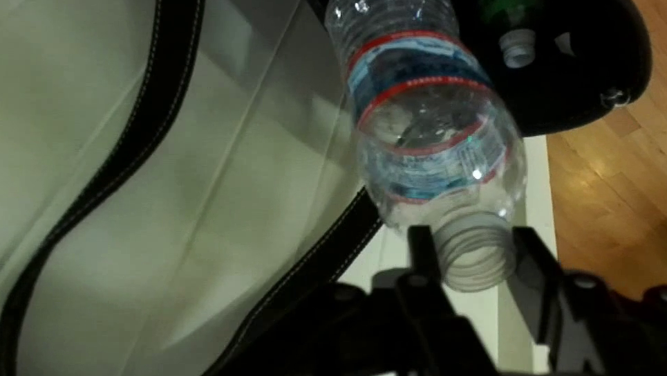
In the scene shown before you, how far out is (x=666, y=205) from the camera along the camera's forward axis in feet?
4.398

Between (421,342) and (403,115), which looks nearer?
(421,342)

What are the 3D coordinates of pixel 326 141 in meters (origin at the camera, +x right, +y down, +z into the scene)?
(-0.006, -0.045, 0.501)

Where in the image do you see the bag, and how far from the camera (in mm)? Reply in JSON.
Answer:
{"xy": [580, 103], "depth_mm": 355}

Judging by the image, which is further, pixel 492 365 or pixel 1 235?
pixel 1 235

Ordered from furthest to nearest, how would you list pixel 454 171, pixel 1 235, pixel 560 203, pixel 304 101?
pixel 560 203 → pixel 304 101 → pixel 1 235 → pixel 454 171

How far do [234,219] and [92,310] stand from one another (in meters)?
0.120

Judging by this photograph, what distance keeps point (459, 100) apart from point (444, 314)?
83 mm

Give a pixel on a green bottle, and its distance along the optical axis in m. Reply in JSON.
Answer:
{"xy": [511, 0], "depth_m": 0.417}

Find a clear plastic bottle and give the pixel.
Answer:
(428,114)

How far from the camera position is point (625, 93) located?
0.330 metres

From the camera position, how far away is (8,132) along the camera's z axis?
1.061ft

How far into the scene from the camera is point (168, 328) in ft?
1.097

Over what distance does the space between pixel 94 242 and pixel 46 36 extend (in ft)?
0.487

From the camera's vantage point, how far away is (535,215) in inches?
24.12

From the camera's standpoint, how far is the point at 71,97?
0.357 meters

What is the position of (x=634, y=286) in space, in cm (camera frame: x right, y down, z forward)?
(101.9, 33.2, 163.0)

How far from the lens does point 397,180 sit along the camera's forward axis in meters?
0.168

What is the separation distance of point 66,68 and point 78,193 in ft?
0.305

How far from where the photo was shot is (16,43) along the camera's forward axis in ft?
1.149
